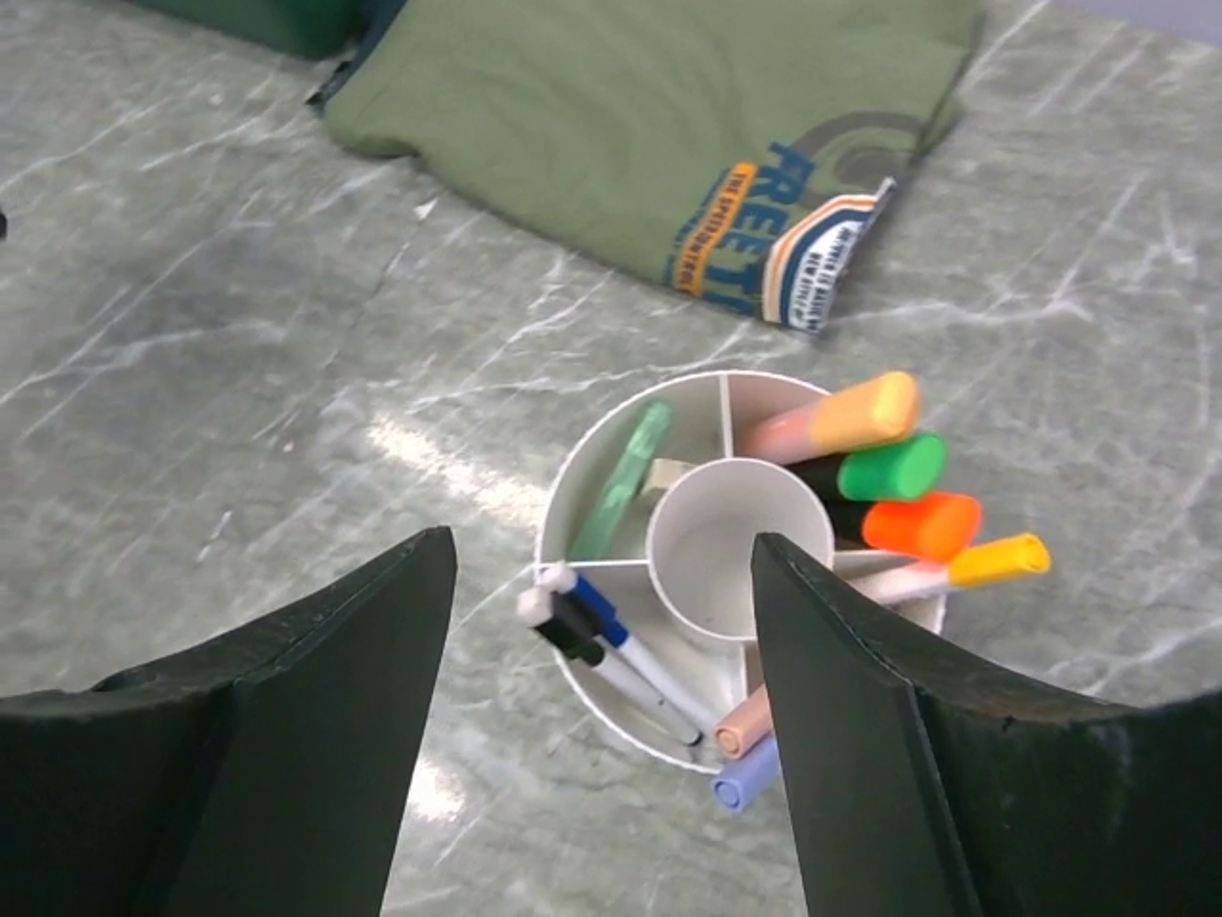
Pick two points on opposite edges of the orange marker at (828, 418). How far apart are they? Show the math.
Physical size ~ 2.0 cm
Edge pixels: (821, 399), (841, 451)
Size in the image = sqrt((841 - 821)**2 + (451 - 399)**2) = 56 px
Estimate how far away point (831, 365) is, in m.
0.395
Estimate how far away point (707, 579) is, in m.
0.266
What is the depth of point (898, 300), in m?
0.402
